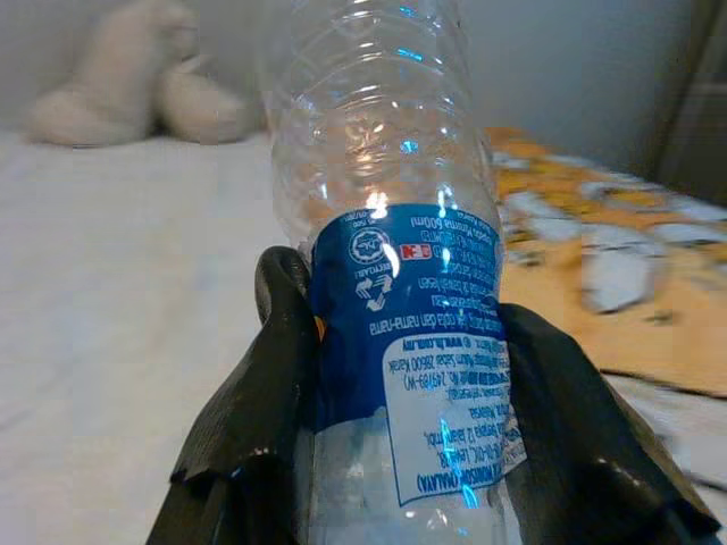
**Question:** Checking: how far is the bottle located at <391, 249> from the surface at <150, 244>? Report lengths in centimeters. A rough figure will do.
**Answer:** Just about 60 centimeters.

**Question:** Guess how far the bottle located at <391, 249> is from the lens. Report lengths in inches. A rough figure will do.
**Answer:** 3 inches.

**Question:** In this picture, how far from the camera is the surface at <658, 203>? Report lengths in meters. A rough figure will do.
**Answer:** The surface at <658, 203> sits about 0.88 meters away.

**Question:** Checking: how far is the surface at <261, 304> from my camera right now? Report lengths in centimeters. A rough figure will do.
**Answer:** That's 9 centimeters.

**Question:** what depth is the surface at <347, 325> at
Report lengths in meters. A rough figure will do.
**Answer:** Somewhere near 0.08 meters.

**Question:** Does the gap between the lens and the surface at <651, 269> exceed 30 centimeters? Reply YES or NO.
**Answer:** YES

